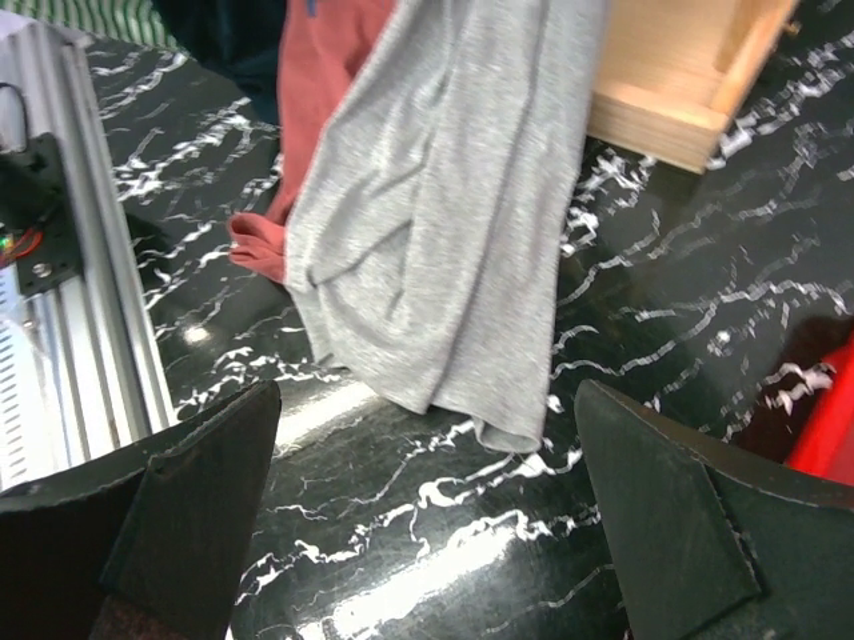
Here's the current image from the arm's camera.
Which direction, right or left, takes the gripper farther from the navy garment at (232, 36)? right
So in this frame, is the gripper off to the left or the right of the green-striped garment at (131, 20)? right
